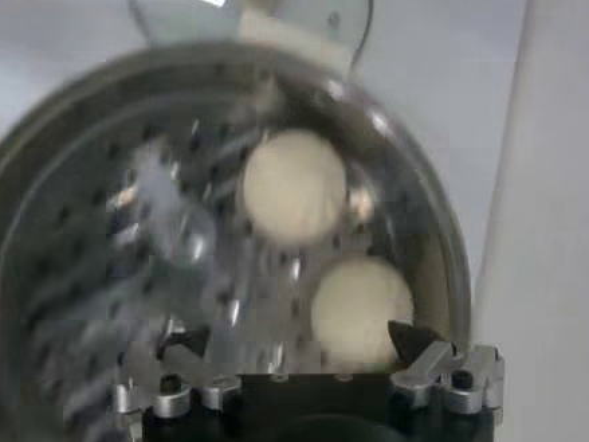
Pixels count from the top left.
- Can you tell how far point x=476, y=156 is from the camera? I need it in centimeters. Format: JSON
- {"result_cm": 56.5}
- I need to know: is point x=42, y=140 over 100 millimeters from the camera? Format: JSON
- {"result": true}
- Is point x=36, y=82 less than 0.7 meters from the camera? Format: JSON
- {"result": true}
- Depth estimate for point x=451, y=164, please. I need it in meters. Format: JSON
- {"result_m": 0.552}
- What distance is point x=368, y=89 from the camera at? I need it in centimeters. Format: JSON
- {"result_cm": 52.6}
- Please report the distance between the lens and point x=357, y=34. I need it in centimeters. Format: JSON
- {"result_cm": 53.1}
